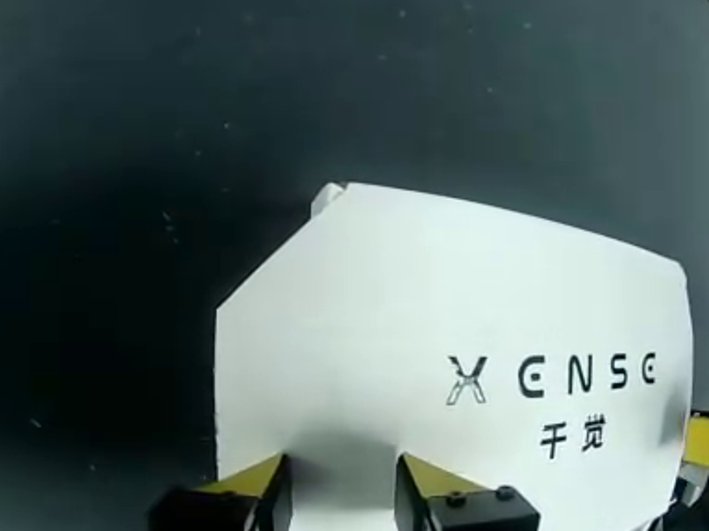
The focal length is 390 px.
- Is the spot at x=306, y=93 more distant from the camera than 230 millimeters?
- Nope
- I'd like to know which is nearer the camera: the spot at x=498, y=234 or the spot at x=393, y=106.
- the spot at x=498, y=234
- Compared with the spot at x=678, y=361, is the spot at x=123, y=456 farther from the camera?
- Nope
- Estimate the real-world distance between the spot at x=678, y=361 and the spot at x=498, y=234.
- They're about 147 millimeters apart.
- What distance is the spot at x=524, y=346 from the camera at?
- It's about 129 millimeters away.
